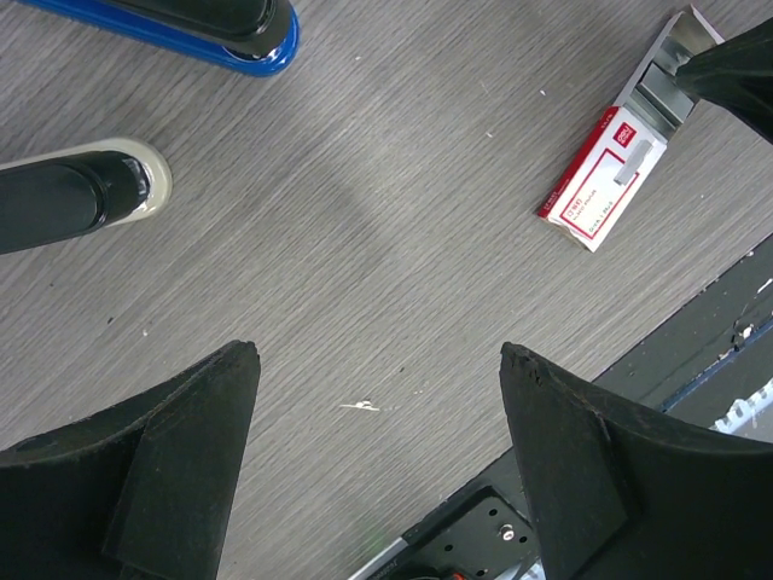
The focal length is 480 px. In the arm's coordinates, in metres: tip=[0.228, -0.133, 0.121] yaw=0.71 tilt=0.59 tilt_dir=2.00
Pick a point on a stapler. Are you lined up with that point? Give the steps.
Stapler: pixel (250, 36)
Where the gripper would land: (341, 263)
Error right in the image ≈ -0.035 m
Error up in the image ≈ 0.096 m
Image right, in the arm's axes = (cos(yaw), sin(yaw)) = (cos(0.71), sin(0.71)) = (0.758, 0.652)
Image up, in the arm's axes = (-sin(yaw), cos(yaw)) = (-0.652, 0.758)
Move = error right · image right + error up · image up = -0.035 · (0.758, 0.652) + 0.096 · (-0.652, 0.758) = (-0.089, 0.050) m
Target = tip + move = (0.228, -0.133) + (-0.089, 0.050) = (0.139, -0.083) m
Distance to move = √((-0.089)² + 0.050²) = 0.102 m
Lined up (within 0.02 m)? 0.102 ≥ 0.02, so no
